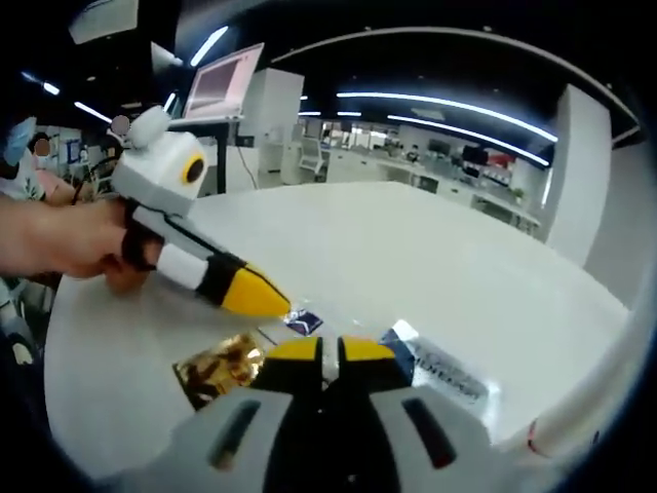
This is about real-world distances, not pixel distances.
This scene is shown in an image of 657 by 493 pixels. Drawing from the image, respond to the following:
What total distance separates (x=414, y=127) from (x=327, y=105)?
7.265 feet

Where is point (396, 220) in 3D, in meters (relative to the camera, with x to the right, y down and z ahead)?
(0.145, -0.049, 0.436)

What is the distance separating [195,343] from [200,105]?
0.729 m

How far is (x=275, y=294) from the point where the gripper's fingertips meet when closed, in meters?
0.055

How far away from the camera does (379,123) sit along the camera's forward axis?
14.778 feet

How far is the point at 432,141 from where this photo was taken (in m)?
4.383

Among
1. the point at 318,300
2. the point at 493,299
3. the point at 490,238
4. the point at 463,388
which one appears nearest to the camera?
the point at 463,388

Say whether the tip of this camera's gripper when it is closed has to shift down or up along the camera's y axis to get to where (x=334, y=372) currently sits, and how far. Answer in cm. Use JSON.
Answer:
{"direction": "down", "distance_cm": 3.2}

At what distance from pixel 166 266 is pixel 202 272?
0.025m

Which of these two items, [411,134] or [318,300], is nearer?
[318,300]

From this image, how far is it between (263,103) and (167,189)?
4.601 metres

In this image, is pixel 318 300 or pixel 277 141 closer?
pixel 318 300

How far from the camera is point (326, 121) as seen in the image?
4726 millimetres

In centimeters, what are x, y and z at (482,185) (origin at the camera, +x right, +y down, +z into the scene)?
(346.5, -129.9, 378.0)

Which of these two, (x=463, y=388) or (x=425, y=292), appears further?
(x=425, y=292)

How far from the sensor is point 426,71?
99.26 inches

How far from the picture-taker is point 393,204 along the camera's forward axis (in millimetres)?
547

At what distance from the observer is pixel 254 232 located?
29.6 cm

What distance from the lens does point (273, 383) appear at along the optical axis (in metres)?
0.066

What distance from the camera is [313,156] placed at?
3177 millimetres

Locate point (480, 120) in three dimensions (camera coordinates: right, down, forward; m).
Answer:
(3.504, -2.812, 3.396)

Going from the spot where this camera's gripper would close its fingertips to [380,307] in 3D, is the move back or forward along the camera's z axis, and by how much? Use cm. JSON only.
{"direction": "forward", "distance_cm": 6.4}

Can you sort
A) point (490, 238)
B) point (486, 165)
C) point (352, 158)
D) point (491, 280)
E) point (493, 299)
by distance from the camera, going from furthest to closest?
point (486, 165) → point (352, 158) → point (490, 238) → point (491, 280) → point (493, 299)

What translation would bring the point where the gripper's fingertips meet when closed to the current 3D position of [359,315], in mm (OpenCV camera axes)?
(17, 8, 52)

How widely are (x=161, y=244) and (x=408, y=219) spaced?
45.0cm

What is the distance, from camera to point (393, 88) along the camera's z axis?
365.5 cm

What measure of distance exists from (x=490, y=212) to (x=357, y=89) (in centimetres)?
398.2
